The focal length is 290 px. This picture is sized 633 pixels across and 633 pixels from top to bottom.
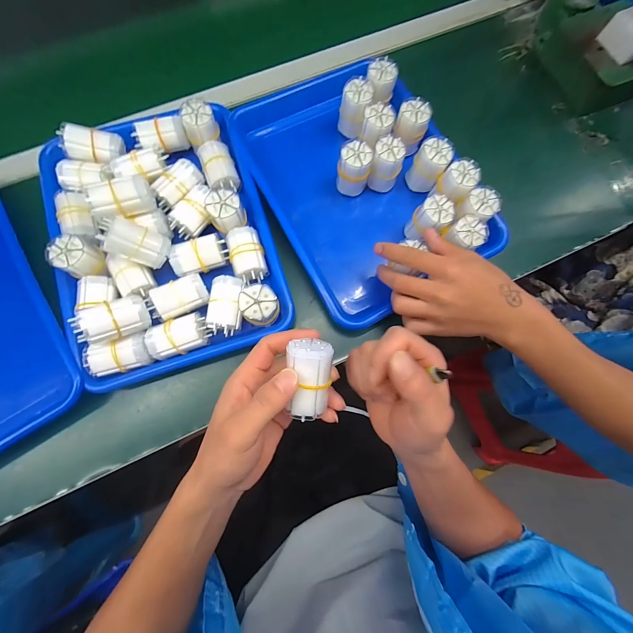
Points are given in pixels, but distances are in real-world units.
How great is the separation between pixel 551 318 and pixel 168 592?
0.429 meters

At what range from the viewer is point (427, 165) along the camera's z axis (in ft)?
1.158

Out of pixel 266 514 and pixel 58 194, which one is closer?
pixel 58 194

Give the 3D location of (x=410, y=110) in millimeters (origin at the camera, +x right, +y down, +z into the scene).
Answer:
(115, -252, 358)

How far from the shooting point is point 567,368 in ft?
0.953

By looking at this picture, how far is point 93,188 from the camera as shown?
12.11 inches

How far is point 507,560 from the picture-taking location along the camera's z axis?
288 millimetres

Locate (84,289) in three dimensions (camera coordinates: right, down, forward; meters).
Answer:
(-0.256, -0.030, 0.323)

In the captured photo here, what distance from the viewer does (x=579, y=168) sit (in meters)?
0.442

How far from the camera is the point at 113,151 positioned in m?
0.366

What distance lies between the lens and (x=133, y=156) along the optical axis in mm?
353

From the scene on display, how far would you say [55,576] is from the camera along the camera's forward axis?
696mm

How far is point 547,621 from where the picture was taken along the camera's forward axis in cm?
22.5

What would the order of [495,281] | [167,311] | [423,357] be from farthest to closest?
[167,311], [495,281], [423,357]

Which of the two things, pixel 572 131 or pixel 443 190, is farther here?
pixel 572 131

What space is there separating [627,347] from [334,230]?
461 mm

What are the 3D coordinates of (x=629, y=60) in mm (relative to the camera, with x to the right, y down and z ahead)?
(426, -349, 400)

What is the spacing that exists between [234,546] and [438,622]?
28.4 centimetres

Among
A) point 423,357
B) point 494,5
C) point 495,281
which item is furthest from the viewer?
point 494,5

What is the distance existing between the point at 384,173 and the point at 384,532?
0.460 meters

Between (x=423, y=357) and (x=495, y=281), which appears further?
(x=495, y=281)

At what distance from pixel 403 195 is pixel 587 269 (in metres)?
0.520

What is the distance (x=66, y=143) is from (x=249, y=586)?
594 mm
